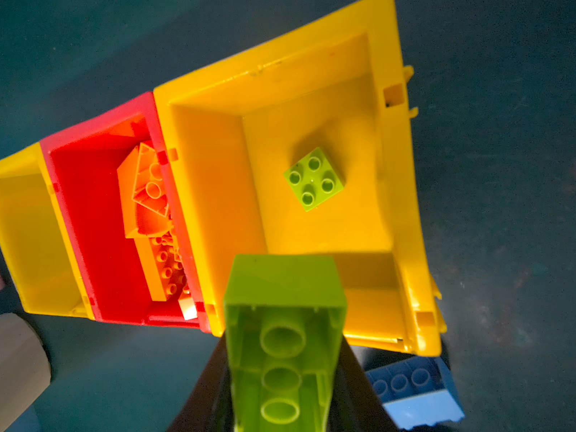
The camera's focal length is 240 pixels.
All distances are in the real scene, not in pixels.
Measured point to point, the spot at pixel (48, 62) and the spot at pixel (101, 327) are 32.5cm apart.
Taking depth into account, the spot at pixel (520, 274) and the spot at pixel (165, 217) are 25.5cm apart.
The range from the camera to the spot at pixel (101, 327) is 34.0cm.
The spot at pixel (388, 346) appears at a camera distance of 15.7cm.
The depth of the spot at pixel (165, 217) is 20.4cm.
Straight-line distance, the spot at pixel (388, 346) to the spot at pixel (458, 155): 11.8cm.
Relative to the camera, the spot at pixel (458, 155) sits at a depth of 15.8cm.
